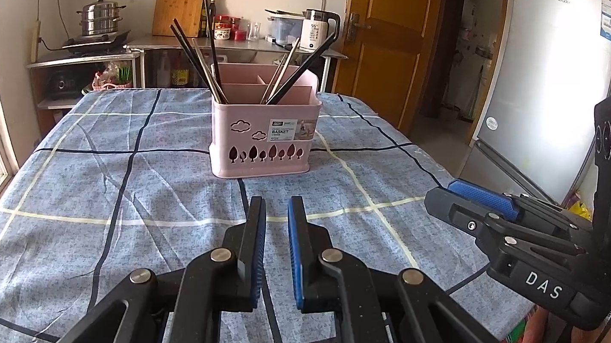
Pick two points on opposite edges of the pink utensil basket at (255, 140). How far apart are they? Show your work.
Physical size: about 14.3 cm
Edge pixels: (211, 119), (316, 125)
Apparent size = sqrt((316 - 211)^2 + (125 - 119)^2) = 105 px
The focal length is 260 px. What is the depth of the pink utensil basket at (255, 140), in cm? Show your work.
Distance = focal length * physical size / apparent size = 260 * 14.3 / 105 = 35.4 cm
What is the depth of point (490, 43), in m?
2.740
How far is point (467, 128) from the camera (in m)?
2.909
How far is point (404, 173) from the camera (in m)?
0.418
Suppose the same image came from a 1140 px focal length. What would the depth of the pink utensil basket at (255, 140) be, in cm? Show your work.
Distance = focal length * physical size / apparent size = 1140 * 14.3 / 105 = 155.3 cm
